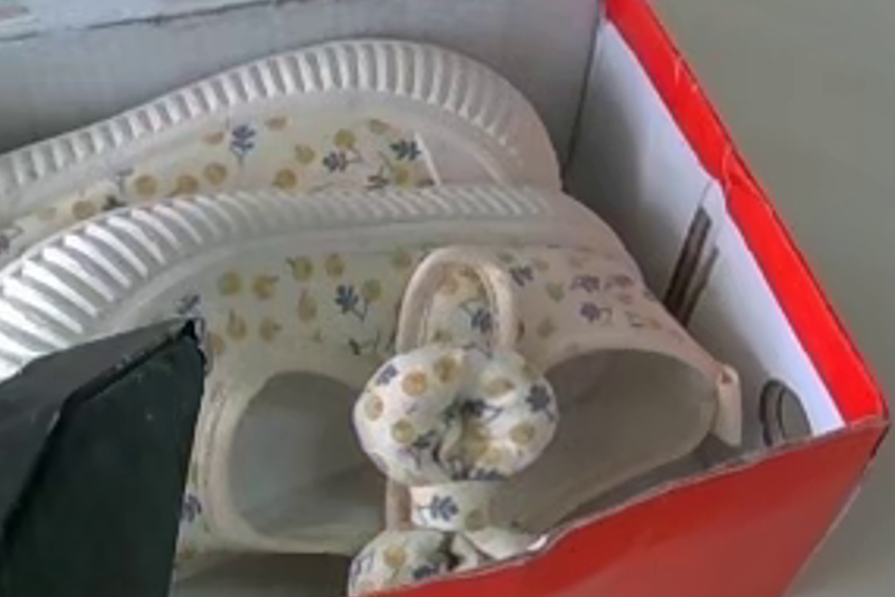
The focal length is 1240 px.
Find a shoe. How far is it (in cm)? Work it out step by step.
Pixel: (296, 287)
Edges: (311, 197), (324, 552)
Size in the image = √((324 - 311)² + (552 - 197)²) = 355 px
True size ≈ 6.8 cm
Depth = focal length × true size / size in the image = 1240 × 6.8 / 355 = 23.8 cm
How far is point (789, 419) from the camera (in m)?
0.252
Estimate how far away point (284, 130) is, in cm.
26.1
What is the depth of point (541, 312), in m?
0.242
